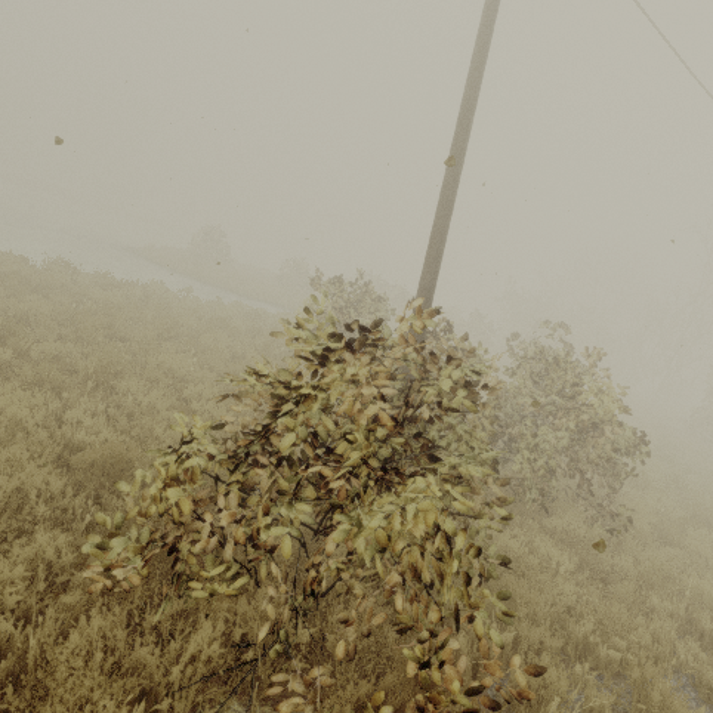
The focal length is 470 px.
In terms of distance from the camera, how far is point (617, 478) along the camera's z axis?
27.1 feet

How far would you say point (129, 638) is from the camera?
350 cm

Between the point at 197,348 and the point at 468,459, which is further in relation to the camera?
the point at 197,348

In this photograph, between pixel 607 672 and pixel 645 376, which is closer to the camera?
pixel 607 672

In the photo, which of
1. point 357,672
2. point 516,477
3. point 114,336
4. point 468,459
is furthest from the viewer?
point 114,336

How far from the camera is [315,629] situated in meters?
3.63

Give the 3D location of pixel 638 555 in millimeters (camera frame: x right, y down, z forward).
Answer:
(4325, 3022, 7251)

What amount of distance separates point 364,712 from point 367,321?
8559mm

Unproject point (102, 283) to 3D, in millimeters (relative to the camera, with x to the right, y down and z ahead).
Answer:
(-7572, -2242, 14425)

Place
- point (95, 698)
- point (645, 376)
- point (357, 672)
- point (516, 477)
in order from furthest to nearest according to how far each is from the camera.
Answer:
1. point (645, 376)
2. point (516, 477)
3. point (357, 672)
4. point (95, 698)

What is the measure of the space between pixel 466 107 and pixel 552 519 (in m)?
6.56

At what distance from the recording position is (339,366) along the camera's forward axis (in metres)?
3.26

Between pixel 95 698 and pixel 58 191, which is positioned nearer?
pixel 95 698

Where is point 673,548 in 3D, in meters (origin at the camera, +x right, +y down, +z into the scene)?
(5.71, 3.41, 8.46)

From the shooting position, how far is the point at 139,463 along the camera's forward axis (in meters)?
5.50

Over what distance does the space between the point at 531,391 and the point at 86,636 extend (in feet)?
21.8

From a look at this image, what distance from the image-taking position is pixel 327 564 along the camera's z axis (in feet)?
11.3

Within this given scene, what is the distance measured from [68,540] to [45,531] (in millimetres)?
195

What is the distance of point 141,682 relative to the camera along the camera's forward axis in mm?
3212

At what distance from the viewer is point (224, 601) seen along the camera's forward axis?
3.52 m

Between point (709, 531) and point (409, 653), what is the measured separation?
8809mm
